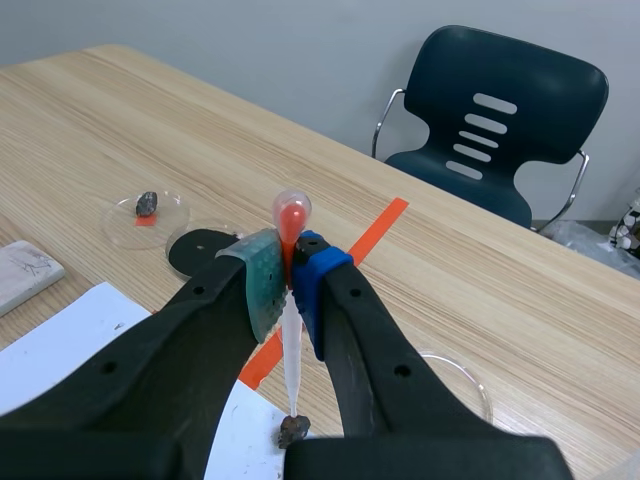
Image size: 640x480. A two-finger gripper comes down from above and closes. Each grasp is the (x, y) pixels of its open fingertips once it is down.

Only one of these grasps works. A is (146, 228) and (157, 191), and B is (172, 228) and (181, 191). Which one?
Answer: A

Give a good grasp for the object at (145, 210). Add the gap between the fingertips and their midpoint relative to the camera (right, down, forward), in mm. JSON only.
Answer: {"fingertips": [[124, 206], [169, 210]], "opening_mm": 49, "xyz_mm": [-203, -33, 442]}

